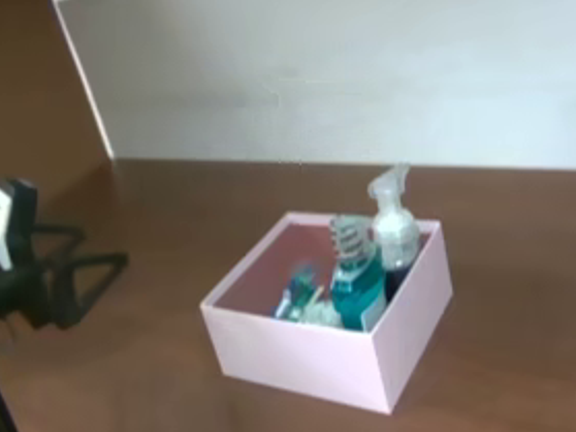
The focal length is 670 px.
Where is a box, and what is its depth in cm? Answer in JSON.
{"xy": [335, 364], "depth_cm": 60.9}
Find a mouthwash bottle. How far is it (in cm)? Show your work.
Pixel: (358, 275)
Edges: (358, 218), (358, 329)
Apparent span = 329 - 218 = 111 px
Real span ≈ 10.1 cm
Depth = focal length × real span / apparent span = 670 × 10.1 / 111 = 61.0 cm
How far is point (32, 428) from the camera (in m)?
0.719
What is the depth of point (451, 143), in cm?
101.7
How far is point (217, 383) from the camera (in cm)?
70.9
